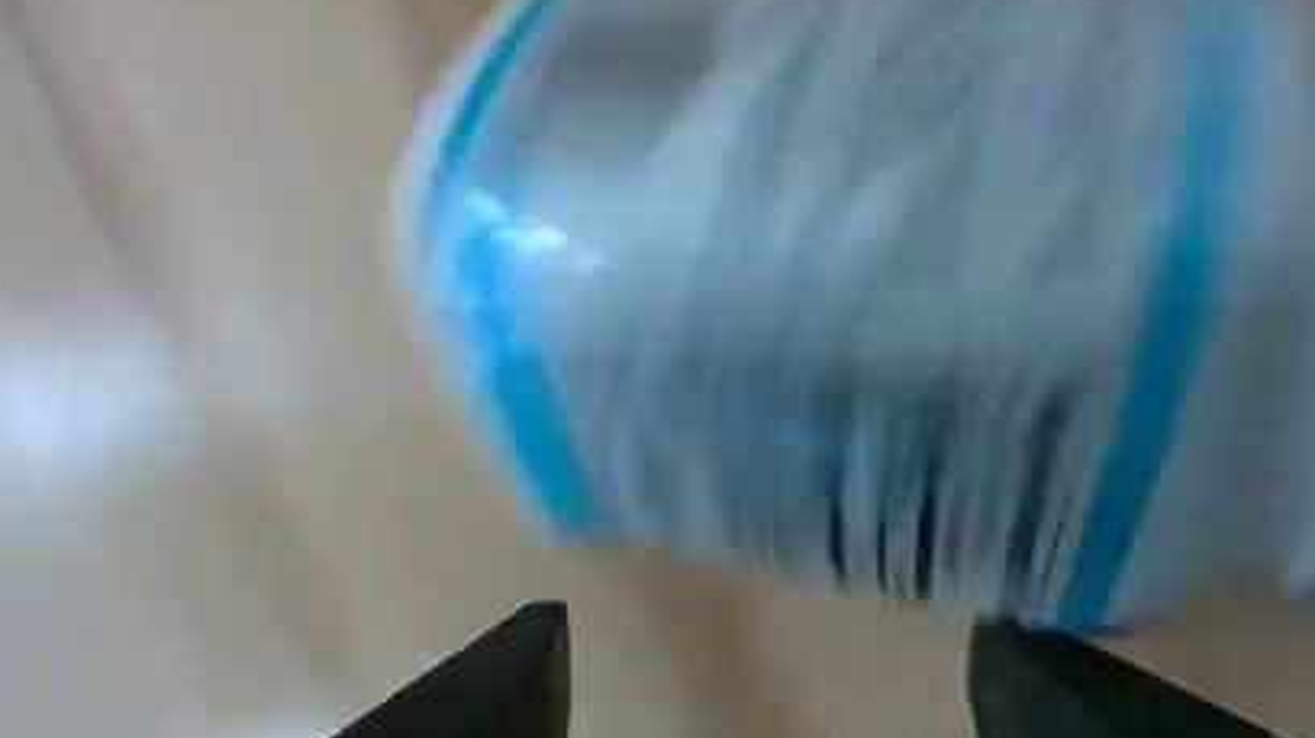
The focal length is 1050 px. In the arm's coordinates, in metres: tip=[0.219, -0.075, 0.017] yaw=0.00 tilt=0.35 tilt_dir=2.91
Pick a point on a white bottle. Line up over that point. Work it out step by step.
White bottle: pixel (933, 330)
Going straight down, the gripper lands at: (836, 553)
Error right in the picture ≈ 0.016 m
Error up in the picture ≈ 0.037 m
Picture right, in the arm's axes = (cos(yaw), sin(yaw)) = (cos(0.00), sin(0.00)) = (1.000, 0.000)
Picture up, in the arm's axes = (-sin(yaw), cos(yaw)) = (0.000, 1.000)
Move = error right × picture right + error up × picture up = 0.016 × (1.000, 0.000) + 0.037 × (0.000, 1.000) = (0.016, 0.037) m
New position = tip + move = (0.219, -0.075) + (0.016, 0.037) = (0.235, -0.038) m
Distance to move = √(0.016² + 0.037²) = 0.040 m
Already lined up (within 0.02 m)? 0.040 ≥ 0.02, so no
